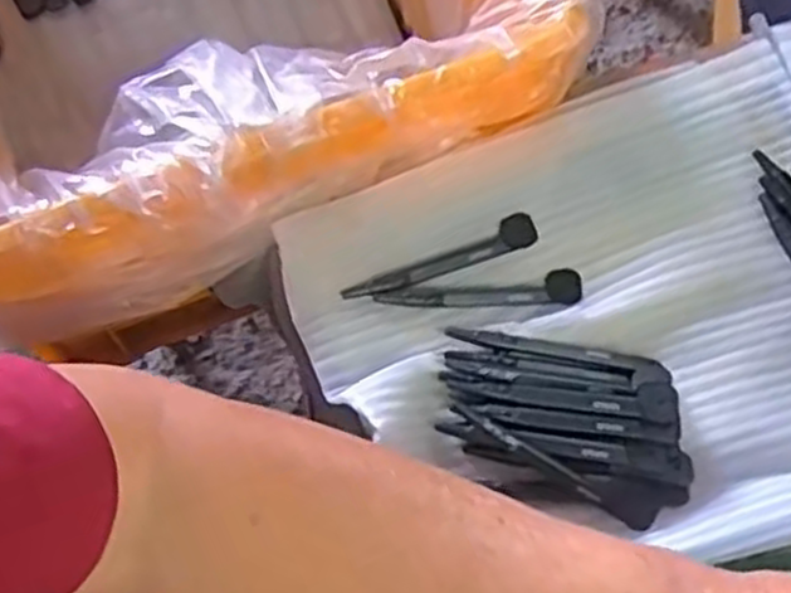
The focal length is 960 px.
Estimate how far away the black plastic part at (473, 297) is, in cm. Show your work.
Edge pixels: (372, 297), (582, 290)
Physical size ~ 10.0 cm
Apparent size = sqrt((582 - 372)**2 + (297 - 290)**2) = 210 px
Depth = focal length * physical size / apparent size = 960 * 10.0 / 210 = 45.7 cm
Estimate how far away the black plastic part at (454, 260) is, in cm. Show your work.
Edge pixels: (340, 292), (535, 225)
Physical size ~ 9.8 cm
Apparent size = sqrt((535 - 340)**2 + (292 - 225)**2) = 206 px
Depth = focal length * physical size / apparent size = 960 * 9.8 / 206 = 45.7 cm
